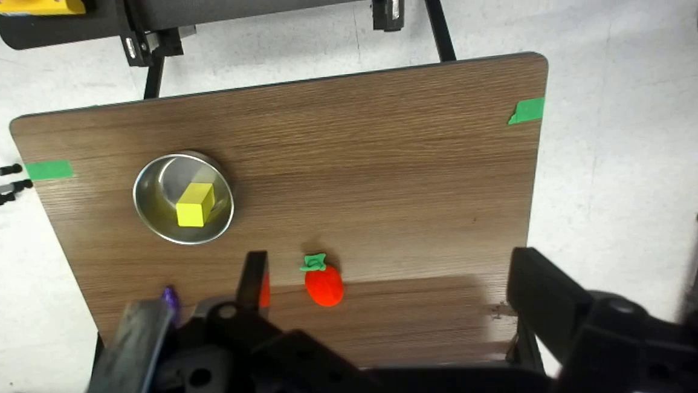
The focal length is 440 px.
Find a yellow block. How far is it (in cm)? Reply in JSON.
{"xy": [197, 200], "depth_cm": 52.7}
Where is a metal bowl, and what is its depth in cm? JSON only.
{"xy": [173, 171], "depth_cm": 55.9}
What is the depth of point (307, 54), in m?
1.157
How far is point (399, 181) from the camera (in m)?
0.554
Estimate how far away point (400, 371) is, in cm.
9.5
